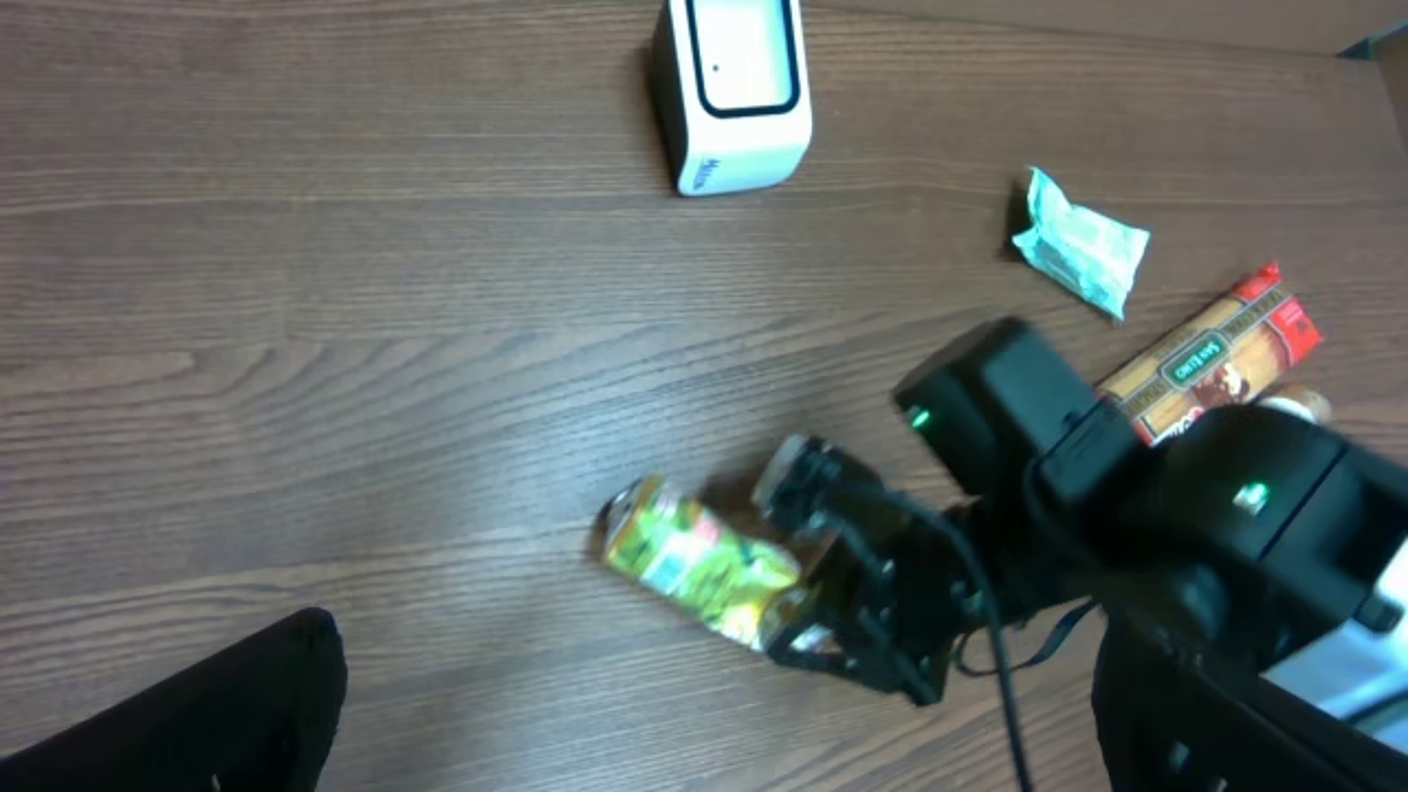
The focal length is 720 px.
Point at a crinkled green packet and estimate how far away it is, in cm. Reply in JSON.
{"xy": [1079, 245], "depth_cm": 56.8}
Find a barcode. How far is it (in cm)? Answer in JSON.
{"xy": [663, 579], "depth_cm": 40.2}
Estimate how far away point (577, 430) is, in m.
0.45
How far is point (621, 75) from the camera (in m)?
0.51
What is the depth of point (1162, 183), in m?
0.65
